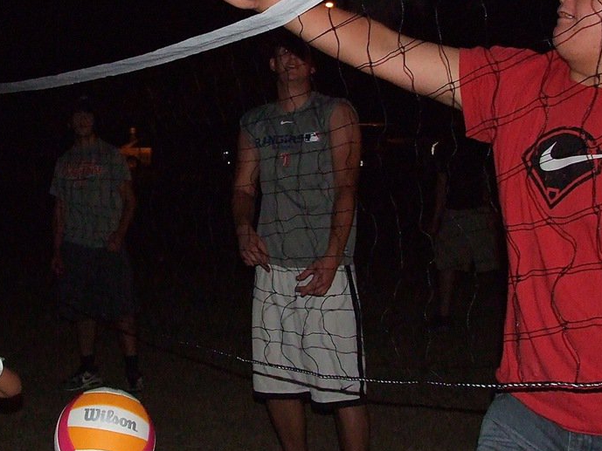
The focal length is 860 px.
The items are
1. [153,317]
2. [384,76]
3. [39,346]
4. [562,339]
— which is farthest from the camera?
[153,317]

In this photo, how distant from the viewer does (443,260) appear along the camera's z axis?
25.4ft

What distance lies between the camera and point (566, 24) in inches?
84.8

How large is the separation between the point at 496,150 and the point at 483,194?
577cm

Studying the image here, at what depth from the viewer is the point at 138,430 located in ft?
10.6

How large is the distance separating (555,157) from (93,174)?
177 inches

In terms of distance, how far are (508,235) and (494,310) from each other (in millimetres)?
7263

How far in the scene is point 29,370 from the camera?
22.1ft

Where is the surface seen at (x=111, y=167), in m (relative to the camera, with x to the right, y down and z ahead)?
(-1.36, -0.42, 6.06)

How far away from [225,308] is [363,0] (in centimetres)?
698

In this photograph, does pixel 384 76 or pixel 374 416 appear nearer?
pixel 384 76

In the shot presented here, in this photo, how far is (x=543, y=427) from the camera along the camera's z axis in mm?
2125

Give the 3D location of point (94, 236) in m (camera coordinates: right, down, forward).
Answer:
(-1.45, 0.08, 5.96)

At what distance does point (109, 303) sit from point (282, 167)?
239 cm

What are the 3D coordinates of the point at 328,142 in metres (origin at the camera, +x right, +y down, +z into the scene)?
(0.13, -0.39, 3.99)

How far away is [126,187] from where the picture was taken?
610 cm

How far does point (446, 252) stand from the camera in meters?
7.69

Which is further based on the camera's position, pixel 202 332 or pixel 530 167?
pixel 202 332

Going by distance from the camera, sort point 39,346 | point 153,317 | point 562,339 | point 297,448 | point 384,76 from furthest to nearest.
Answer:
1. point 153,317
2. point 39,346
3. point 297,448
4. point 384,76
5. point 562,339

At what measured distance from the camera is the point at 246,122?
169 inches

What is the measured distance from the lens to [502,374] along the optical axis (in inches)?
89.8

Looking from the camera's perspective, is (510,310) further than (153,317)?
No

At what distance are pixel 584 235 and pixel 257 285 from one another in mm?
2321
